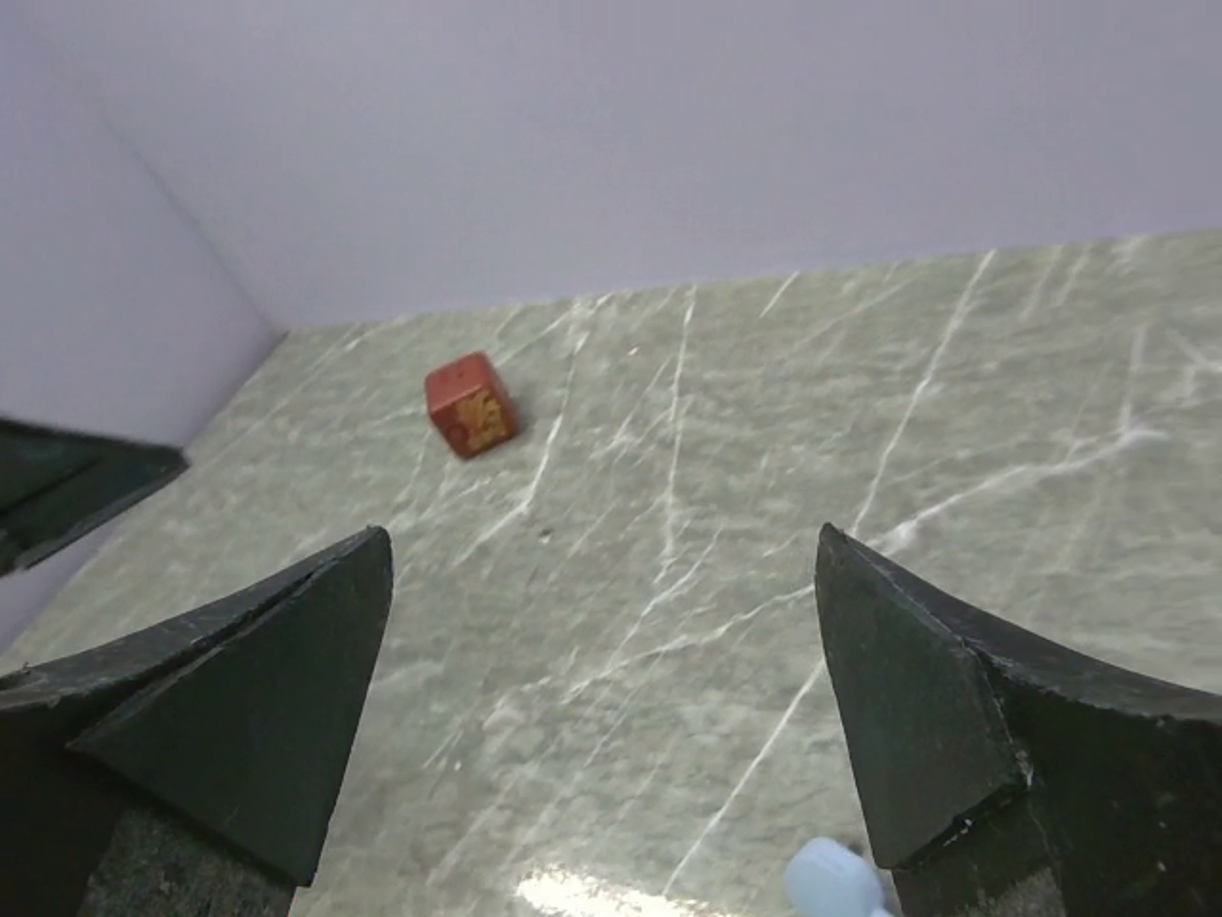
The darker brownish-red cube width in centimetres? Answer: 6.0 centimetres
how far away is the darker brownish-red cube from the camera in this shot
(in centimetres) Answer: 58.4 centimetres
